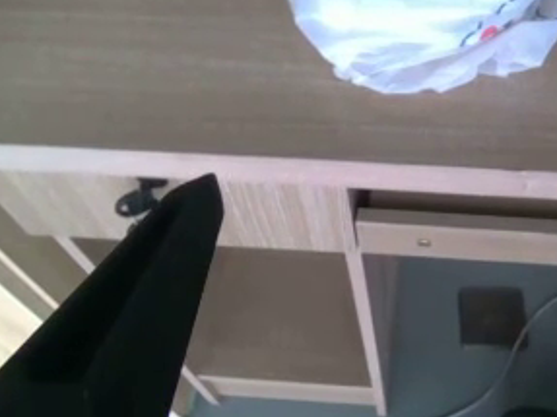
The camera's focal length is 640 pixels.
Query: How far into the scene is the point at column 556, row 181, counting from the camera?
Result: Looking through the camera, the point at column 556, row 181 is about 38.7 cm away.
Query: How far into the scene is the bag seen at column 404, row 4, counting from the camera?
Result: Looking through the camera, the bag seen at column 404, row 4 is about 39.7 cm away.
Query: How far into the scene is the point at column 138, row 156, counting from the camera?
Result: Looking through the camera, the point at column 138, row 156 is about 44.7 cm away.
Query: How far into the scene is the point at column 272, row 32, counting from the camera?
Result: Looking through the camera, the point at column 272, row 32 is about 49.3 cm away.
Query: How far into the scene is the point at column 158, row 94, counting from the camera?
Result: Looking through the camera, the point at column 158, row 94 is about 47.3 cm away.
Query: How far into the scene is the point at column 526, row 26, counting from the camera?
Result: Looking through the camera, the point at column 526, row 26 is about 40.6 cm away.
